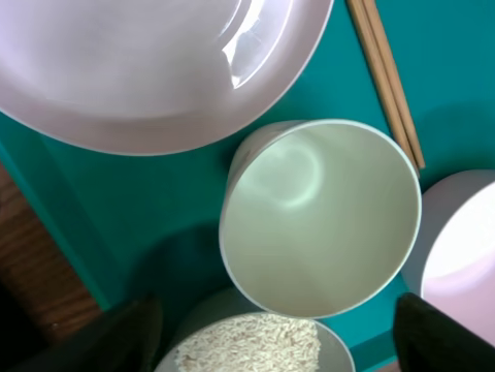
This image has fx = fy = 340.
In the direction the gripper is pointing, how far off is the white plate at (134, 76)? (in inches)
4.2
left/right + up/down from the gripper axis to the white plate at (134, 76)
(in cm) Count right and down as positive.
-7.3, -4.8
